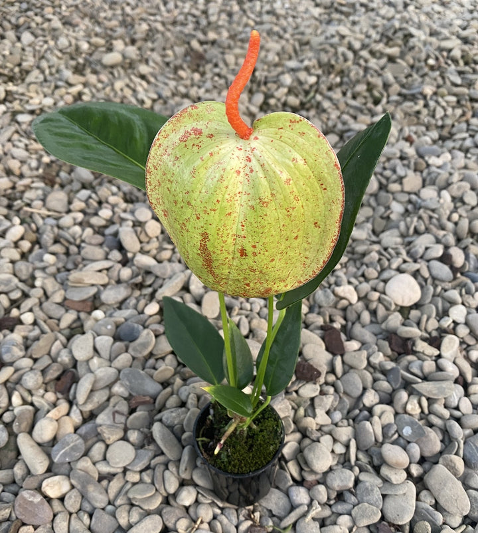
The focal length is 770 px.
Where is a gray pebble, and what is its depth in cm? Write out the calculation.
Pixel: (400, 504)
Edges: (390, 521), (412, 483)
Span in pixels = sqrt((412 - 390)^2 + (521 - 483)^2) = 44 px
Actual span ≈ 4.6 cm
Distance = focal length * actual span / span in pixels = 770 * 4.6 / 44 = 80.5 cm
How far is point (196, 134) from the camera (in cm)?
53.4
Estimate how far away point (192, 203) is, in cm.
53.0
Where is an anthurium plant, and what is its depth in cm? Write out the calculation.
Pixel: (232, 216)
Edges: (176, 113), (295, 363)
Span in pixels = sqrt((295 - 176)^2 + (363 - 113)^2) = 277 px
Actual span ≈ 19.4 cm
Distance = focal length * actual span / span in pixels = 770 * 19.4 / 277 = 53.9 cm
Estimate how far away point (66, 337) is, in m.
0.96
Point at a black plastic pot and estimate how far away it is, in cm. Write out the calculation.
Pixel: (239, 482)
Edges: (195, 421), (263, 497)
Span in pixels = sqrt((263 - 195)^2 + (497 - 421)^2) = 102 px
Actual span ≈ 10.4 cm
Distance = focal length * actual span / span in pixels = 770 * 10.4 / 102 = 78.5 cm
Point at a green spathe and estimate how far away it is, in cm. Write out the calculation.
Pixel: (247, 199)
Edges: (157, 135), (329, 256)
Span in pixels = sqrt((329 - 157)^2 + (256 - 135)^2) = 210 px
Actual span ≈ 14.5 cm
Distance = focal length * actual span / span in pixels = 770 * 14.5 / 210 = 53.2 cm
